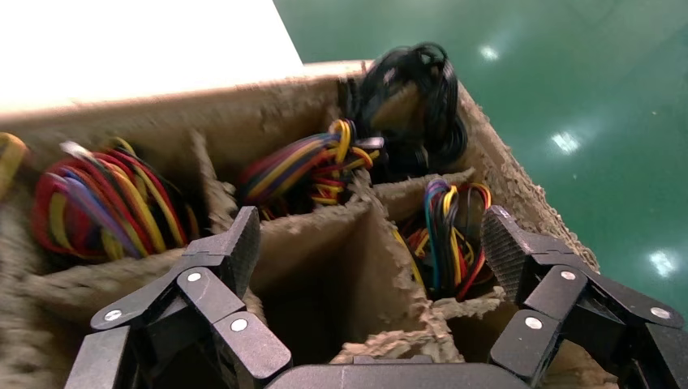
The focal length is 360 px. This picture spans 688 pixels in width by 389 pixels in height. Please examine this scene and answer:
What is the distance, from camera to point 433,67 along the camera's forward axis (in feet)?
0.835

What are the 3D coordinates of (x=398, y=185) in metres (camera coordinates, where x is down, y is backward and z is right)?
(-0.009, -0.245, 0.036)

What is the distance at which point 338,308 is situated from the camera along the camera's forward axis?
1.008 ft

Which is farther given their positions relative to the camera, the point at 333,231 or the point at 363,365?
the point at 333,231

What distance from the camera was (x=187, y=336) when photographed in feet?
0.319

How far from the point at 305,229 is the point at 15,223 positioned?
148 mm

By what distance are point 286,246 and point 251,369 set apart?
157mm

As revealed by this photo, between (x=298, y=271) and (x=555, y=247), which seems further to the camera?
(x=298, y=271)

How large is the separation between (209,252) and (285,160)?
4.69 inches

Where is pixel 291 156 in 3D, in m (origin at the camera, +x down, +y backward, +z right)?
(-0.026, -0.224, -0.035)

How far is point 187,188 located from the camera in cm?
24.4

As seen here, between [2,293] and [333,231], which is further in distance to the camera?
[333,231]

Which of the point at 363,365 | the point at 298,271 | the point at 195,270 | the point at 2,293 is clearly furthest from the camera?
the point at 298,271

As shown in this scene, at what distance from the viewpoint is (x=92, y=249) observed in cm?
19.5

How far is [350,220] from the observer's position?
230 mm

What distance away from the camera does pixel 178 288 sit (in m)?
0.098

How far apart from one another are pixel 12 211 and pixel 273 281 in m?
0.159

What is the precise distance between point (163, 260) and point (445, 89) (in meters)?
0.211

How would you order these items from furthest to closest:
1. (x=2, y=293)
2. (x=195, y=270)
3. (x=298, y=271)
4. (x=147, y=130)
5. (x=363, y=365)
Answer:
(x=298, y=271)
(x=147, y=130)
(x=2, y=293)
(x=195, y=270)
(x=363, y=365)

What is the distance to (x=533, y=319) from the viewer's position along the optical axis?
8.1cm

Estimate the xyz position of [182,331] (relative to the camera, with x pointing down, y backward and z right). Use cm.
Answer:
(3.6, -9.6, -4.5)

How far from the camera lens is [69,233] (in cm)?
18.9

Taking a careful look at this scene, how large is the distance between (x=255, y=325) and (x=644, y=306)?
0.317ft
